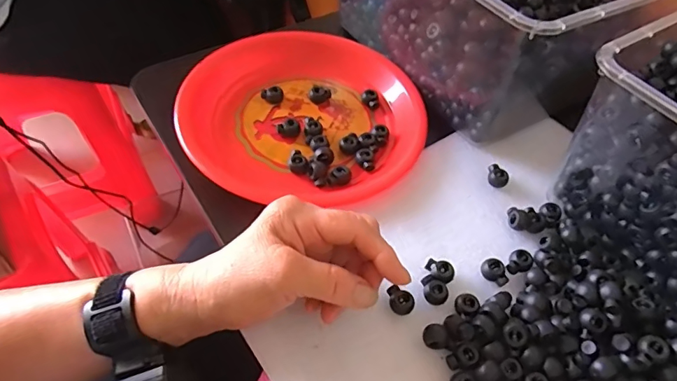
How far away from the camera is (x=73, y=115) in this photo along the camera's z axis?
36.37 inches

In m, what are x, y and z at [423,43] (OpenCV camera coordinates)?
(0.081, -0.141, 0.443)

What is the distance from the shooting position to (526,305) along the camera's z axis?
340mm

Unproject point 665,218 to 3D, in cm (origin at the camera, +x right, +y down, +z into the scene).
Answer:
(23.2, 2.0, 32.9)

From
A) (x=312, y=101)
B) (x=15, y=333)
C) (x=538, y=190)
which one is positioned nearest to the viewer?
(x=15, y=333)

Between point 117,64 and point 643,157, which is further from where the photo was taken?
point 117,64

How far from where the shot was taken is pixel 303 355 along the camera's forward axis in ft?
1.041

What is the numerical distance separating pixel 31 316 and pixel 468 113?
38.3 centimetres

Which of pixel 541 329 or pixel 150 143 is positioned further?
pixel 150 143

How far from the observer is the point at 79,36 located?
0.837 metres

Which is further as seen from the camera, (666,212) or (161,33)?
(161,33)

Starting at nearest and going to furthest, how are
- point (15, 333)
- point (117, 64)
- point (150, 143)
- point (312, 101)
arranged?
point (15, 333)
point (312, 101)
point (117, 64)
point (150, 143)

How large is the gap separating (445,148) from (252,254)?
0.241 m

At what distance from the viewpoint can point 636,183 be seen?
0.335 metres

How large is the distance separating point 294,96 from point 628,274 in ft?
1.109

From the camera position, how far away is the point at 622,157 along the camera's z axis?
33.5 centimetres

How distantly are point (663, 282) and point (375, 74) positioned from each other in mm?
325

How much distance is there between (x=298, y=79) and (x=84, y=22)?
569 mm

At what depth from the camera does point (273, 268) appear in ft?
0.893

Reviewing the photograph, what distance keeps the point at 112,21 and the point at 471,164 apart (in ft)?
2.453

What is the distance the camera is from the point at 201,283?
286mm

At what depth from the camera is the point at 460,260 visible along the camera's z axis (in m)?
0.368

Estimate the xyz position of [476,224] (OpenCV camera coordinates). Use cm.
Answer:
(11.7, 2.9, 39.3)
